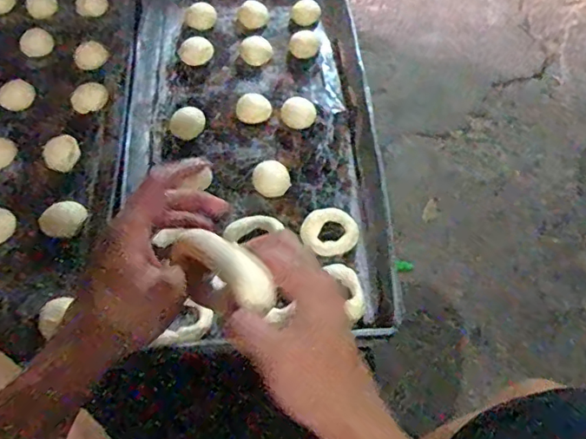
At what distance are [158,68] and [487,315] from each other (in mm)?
735

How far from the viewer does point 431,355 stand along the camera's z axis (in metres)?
0.900

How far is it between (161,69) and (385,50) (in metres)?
0.523

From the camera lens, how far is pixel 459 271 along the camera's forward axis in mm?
979

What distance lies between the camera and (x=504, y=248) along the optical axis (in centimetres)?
99.4

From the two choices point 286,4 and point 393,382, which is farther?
point 286,4

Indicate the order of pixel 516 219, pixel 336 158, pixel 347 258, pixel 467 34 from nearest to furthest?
pixel 347 258 < pixel 336 158 < pixel 516 219 < pixel 467 34

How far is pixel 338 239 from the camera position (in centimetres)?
83.0

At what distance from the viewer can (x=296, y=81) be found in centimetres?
99.7

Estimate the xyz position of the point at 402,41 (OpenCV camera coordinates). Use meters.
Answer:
(0.259, -0.421, 1.246)

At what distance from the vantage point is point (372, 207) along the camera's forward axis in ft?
2.798

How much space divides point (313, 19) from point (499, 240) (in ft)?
1.877

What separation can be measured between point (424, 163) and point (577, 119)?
37.1cm

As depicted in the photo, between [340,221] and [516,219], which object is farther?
[516,219]

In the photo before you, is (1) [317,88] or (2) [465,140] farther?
(2) [465,140]

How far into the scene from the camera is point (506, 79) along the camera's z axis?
3.942 ft

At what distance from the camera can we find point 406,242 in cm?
100.6

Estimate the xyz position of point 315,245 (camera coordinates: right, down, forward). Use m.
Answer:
(0.035, 0.039, 0.823)

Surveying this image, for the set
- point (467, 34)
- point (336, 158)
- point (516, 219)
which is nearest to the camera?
point (336, 158)

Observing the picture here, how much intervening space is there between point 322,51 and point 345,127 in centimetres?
19.1

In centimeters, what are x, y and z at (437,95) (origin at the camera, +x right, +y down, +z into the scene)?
(32.2, -27.4, 117.4)

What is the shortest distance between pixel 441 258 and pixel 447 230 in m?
0.059

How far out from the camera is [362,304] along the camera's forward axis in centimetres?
77.2
